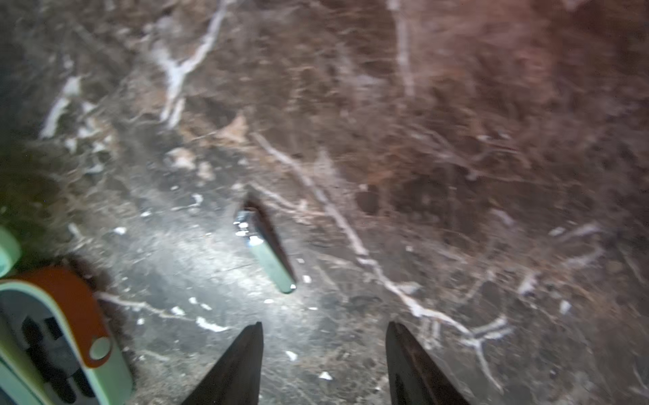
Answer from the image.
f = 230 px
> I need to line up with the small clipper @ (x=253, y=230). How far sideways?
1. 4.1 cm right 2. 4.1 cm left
2
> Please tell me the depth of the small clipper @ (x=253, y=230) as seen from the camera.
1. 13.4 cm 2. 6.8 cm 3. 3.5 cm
1
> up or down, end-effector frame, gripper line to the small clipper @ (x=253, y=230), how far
1.7 cm up
